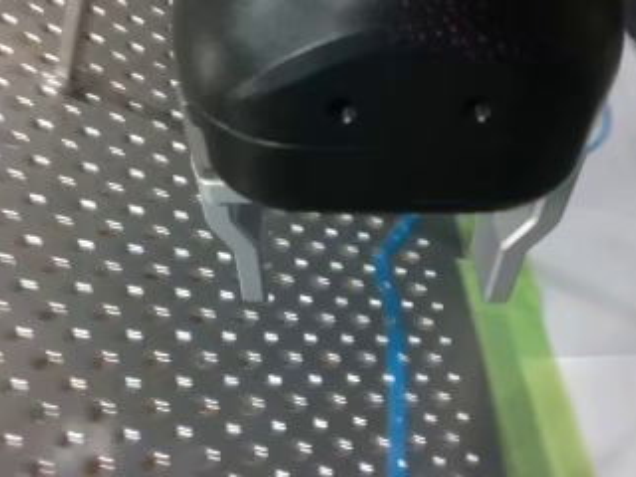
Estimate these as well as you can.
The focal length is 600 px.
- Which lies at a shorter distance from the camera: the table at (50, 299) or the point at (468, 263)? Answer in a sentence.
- Looking at the table at (50, 299) and the point at (468, 263), the camera sits closer to the table at (50, 299).
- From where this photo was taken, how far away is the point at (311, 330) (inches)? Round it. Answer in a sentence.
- From the viewpoint of this photo, the point at (311, 330) is 11 in away.
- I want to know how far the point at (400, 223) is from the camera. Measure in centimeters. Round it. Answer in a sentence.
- The depth of the point at (400, 223) is 34 cm.
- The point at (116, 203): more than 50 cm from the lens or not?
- no
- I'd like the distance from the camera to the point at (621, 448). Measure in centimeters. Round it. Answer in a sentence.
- Measured from the camera, the point at (621, 448) is 34 cm away.
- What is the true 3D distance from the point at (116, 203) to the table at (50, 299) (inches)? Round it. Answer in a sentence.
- The estimated distance from the table at (50, 299) to the point at (116, 203) is 2 in.
